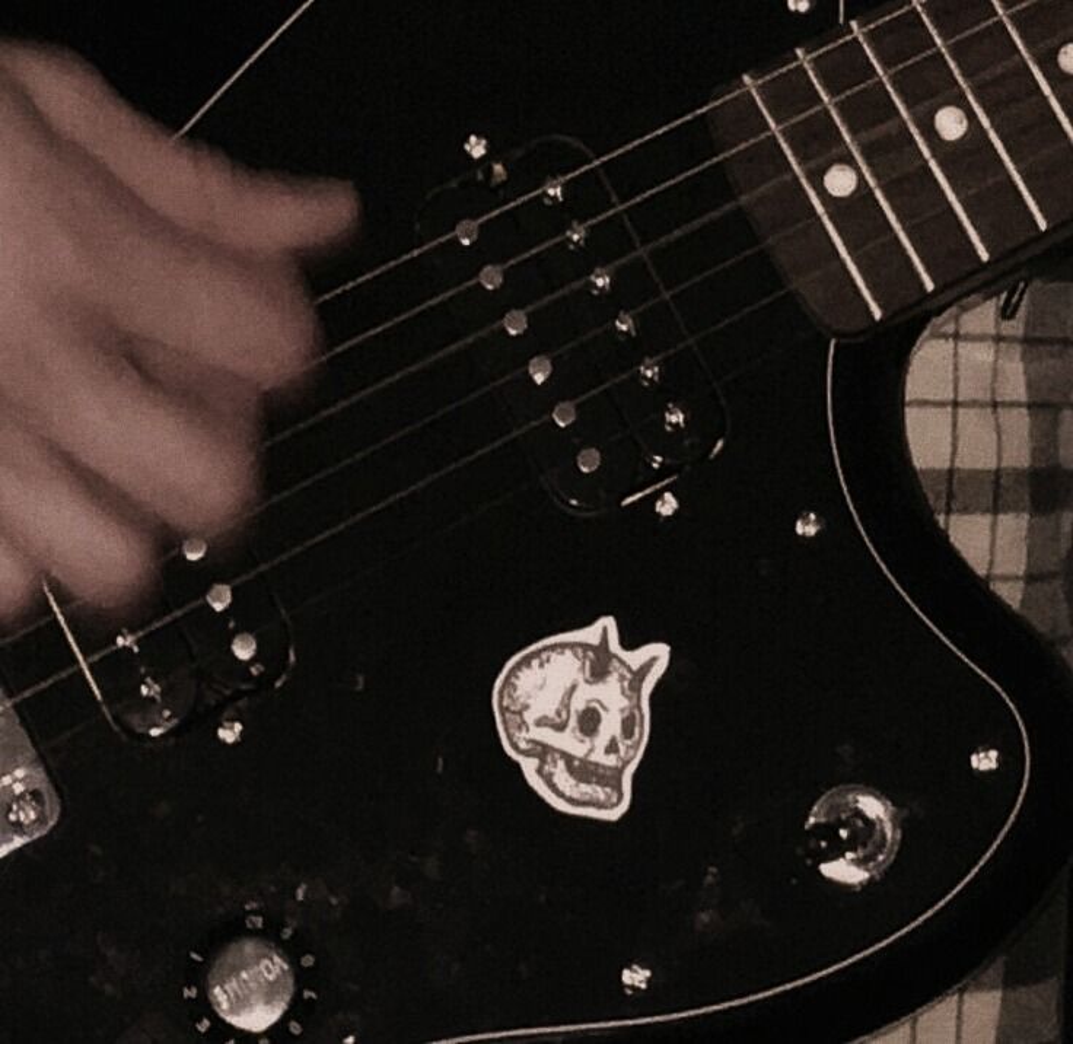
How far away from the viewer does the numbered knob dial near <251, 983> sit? around 52.2 centimeters
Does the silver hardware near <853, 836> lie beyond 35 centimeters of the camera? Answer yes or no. yes
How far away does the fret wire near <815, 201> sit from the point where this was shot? around 54.5 centimeters
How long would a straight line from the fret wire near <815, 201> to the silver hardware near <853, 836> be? around 12.6 centimeters
